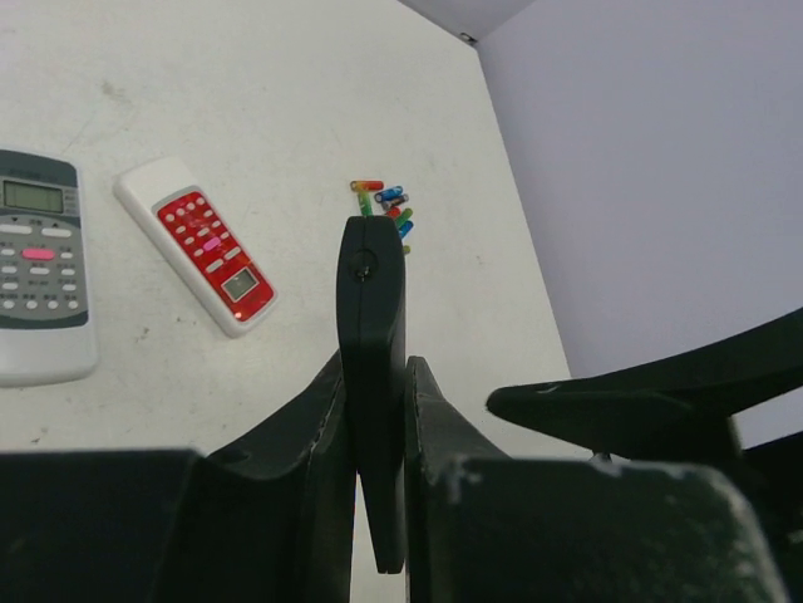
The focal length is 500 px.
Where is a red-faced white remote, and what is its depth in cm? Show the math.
Pixel: (159, 194)
Endpoints: (140, 167), (260, 318)
Apparent span = √((260 - 140)² + (318 - 167)²) = 193 px
True span ≈ 13.0 cm
Depth = focal length · true span / apparent span = 500 · 13.0 / 193 = 33.7 cm
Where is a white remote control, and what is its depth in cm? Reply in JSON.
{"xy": [48, 344], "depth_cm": 26.3}
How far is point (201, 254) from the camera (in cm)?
34.2
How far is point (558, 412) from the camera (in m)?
0.20
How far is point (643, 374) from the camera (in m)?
0.18
